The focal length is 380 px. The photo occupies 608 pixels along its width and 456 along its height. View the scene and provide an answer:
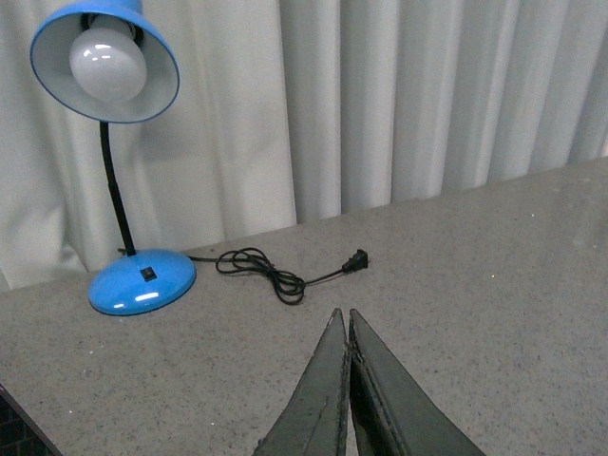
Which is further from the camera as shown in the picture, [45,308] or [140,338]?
[45,308]

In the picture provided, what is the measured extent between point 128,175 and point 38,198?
0.399 feet

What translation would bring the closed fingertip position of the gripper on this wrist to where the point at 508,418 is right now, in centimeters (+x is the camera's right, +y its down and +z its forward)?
(17.3, 14.2, 23.0)

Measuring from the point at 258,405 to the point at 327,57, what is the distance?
1.713 ft

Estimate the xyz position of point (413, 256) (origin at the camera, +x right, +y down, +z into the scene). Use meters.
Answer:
(0.169, 0.038, 0.587)

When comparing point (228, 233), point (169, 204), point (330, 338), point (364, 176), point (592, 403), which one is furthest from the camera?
point (364, 176)

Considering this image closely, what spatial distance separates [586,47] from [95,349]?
1.053 m

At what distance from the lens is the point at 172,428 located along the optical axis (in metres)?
0.340

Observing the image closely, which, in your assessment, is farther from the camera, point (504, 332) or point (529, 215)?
point (529, 215)

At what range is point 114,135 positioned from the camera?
523 millimetres

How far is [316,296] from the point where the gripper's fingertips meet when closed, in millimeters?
414

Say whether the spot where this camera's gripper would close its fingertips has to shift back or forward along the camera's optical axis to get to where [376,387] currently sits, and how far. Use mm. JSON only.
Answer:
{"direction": "back", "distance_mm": 28}

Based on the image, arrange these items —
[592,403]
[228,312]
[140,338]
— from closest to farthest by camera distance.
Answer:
[592,403] → [140,338] → [228,312]

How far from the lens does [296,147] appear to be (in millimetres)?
688

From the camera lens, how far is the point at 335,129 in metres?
0.678

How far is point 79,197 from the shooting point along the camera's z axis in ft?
1.818

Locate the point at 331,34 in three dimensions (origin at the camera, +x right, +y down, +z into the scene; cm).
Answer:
(4.2, -31.2, 59.2)

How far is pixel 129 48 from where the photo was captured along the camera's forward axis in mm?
330

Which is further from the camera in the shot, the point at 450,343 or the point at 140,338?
the point at 140,338

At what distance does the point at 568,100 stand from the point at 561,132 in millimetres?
75

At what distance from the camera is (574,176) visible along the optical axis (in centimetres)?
87.4

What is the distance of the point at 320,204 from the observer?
739mm

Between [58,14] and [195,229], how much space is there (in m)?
0.385

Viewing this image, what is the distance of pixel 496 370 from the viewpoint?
0.379 meters

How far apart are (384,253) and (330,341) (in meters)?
0.535

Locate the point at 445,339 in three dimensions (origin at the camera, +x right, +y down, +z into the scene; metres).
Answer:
(0.158, 0.120, 0.422)

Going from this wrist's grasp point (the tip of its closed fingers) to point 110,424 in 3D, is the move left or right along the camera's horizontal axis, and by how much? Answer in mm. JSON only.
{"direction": "left", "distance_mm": 187}
